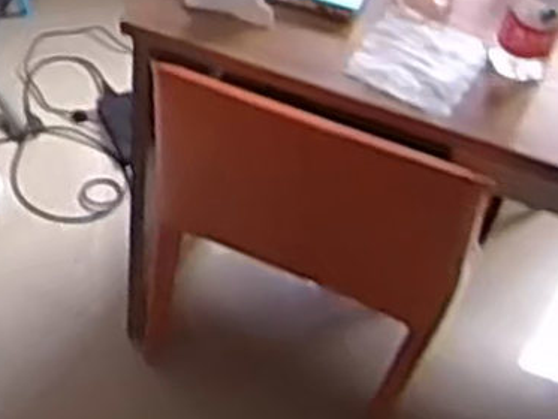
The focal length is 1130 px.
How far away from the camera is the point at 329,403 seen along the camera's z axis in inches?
74.65

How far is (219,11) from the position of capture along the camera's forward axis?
1411 mm

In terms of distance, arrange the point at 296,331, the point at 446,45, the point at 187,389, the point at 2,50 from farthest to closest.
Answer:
the point at 2,50, the point at 187,389, the point at 296,331, the point at 446,45

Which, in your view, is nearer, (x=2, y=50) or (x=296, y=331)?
(x=296, y=331)

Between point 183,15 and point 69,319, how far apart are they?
3.336 feet

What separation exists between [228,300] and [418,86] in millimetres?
549

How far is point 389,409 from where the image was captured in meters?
1.830

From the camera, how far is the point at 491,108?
1365mm

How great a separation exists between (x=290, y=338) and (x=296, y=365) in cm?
7.1

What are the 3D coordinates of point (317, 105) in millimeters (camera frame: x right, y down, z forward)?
(45, -127, 1419)

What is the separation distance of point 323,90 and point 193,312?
574mm

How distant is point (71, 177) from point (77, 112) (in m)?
0.159

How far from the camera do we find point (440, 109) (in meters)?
1.362

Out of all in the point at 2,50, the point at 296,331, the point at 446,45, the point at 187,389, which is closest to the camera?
the point at 446,45

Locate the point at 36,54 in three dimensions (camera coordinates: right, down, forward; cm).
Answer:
(-53.2, -34.3, 245.5)

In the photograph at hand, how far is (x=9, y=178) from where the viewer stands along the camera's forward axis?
7.049 feet

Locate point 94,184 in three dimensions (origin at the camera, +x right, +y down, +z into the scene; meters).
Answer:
(-0.373, -0.050, 2.288)

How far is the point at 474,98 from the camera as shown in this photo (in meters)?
1.361

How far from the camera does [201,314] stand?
185.1 cm

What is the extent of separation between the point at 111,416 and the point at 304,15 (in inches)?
45.89

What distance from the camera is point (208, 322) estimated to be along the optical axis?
1.861 metres

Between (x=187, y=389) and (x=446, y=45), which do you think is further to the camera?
(x=187, y=389)

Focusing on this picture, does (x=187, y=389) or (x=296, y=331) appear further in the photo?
(x=187, y=389)
